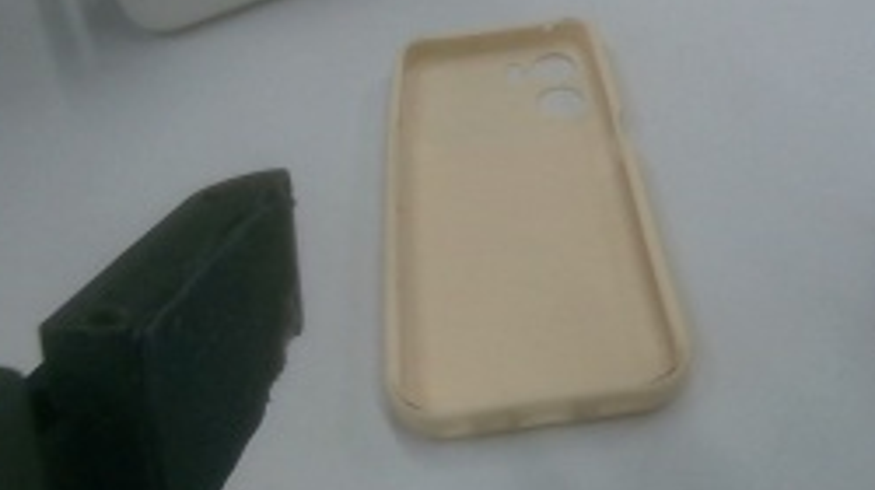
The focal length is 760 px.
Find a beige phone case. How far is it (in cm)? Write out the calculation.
Location: (533, 316)
Opposite edges: (387, 245), (647, 211)
Apparent size = √((647 - 387)² + (245 - 211)²) = 262 px
Real size ≈ 8.3 cm
Depth = focal length × real size / apparent size = 760 × 8.3 / 262 = 24.1 cm
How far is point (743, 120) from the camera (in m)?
0.27
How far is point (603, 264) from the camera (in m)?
0.23
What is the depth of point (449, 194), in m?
0.26
